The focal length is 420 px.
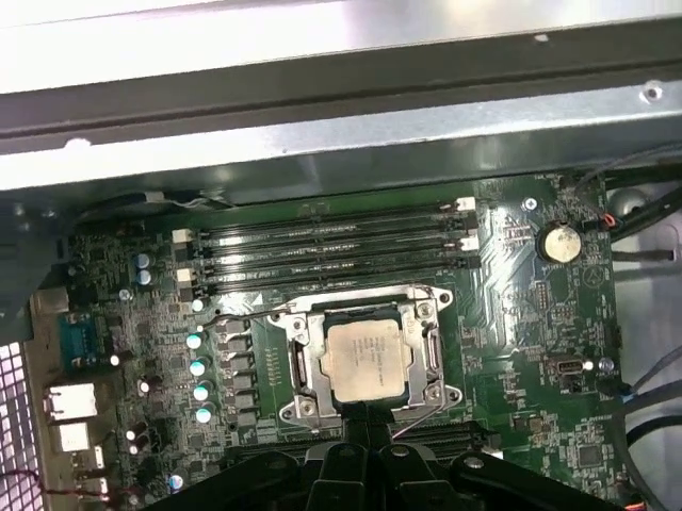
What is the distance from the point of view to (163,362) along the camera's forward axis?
9.48 inches

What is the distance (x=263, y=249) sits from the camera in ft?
0.775

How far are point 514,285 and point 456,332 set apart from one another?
0.042 meters

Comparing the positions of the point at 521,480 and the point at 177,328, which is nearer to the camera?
the point at 521,480

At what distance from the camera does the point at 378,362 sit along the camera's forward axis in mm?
232

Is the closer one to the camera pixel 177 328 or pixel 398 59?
pixel 398 59

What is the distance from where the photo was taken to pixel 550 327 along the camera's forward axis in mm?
240

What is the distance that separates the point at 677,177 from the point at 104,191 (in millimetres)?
307

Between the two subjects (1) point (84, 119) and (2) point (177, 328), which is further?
(2) point (177, 328)

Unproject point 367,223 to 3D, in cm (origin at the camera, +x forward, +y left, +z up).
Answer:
(23.5, -1.5, 2.1)

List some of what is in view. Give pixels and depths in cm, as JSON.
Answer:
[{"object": "round coin battery", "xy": [555, 243], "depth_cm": 23.2}, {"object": "cpu", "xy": [367, 359], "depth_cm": 23.2}, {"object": "green motherboard", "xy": [513, 350], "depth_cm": 24.0}]

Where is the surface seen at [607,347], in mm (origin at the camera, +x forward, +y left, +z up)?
(240, -154, -50)

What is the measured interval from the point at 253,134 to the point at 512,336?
0.205 metres

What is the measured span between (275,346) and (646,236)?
233 millimetres

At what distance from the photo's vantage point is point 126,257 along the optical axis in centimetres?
23.8

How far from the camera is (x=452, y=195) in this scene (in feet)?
0.770

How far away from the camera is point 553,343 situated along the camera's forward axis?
0.240 metres

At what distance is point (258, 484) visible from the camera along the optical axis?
0.102 m
